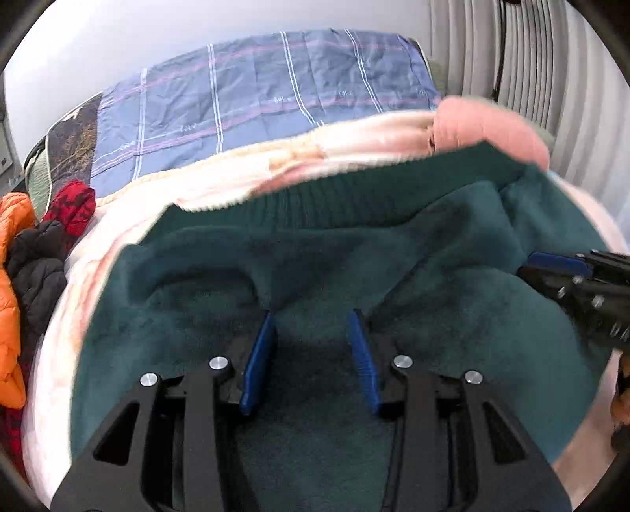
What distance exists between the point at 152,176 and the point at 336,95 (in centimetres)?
71.9

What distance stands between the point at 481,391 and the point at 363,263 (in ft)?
0.306

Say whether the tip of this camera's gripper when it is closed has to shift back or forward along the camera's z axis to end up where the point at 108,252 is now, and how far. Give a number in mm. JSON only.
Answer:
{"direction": "forward", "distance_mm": 120}

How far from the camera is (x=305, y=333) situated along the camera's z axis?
0.113m

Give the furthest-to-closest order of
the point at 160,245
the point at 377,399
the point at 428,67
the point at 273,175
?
the point at 428,67 → the point at 273,175 → the point at 160,245 → the point at 377,399

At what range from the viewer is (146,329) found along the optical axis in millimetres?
108

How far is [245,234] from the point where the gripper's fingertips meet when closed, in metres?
0.062

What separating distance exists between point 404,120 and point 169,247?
0.623 metres

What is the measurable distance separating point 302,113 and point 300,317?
0.816m

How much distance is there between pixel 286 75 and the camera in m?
0.758

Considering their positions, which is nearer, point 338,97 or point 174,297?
point 174,297

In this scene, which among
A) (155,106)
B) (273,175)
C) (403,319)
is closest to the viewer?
(403,319)

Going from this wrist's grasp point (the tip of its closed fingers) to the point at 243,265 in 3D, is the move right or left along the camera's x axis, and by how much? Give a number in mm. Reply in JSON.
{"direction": "left", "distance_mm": 39}

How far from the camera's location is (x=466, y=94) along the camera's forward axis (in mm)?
928

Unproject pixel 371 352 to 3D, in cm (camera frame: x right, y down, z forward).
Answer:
(2.1, 3.4, 8.0)

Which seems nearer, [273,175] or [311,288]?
[311,288]

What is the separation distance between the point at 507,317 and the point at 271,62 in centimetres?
106.7

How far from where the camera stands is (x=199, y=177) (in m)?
0.489

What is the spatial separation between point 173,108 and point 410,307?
39.98 inches

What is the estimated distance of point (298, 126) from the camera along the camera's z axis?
0.705 meters

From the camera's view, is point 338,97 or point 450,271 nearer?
point 450,271

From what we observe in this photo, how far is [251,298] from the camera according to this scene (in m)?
0.128

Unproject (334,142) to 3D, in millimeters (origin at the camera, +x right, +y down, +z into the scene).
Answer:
(47, -249, 490)

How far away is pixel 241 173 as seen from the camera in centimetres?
46.5

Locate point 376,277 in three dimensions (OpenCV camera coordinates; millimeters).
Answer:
(35, 12, 129)

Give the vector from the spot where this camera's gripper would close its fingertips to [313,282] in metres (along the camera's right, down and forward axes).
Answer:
(0.000, -0.020, 0.001)

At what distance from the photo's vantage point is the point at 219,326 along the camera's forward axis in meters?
0.114
